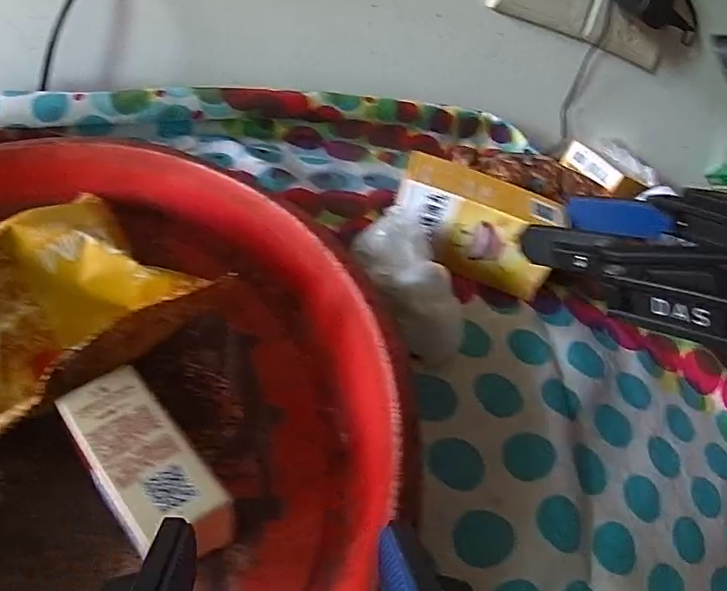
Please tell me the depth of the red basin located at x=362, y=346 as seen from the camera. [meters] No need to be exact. 0.19 m
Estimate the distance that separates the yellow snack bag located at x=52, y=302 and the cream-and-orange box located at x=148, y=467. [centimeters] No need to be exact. 7 cm
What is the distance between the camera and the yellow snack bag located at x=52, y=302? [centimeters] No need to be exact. 17 cm
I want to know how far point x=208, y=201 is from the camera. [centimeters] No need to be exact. 25 cm
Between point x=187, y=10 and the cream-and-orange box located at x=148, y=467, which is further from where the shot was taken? Point x=187, y=10
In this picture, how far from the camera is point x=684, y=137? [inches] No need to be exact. 18 in
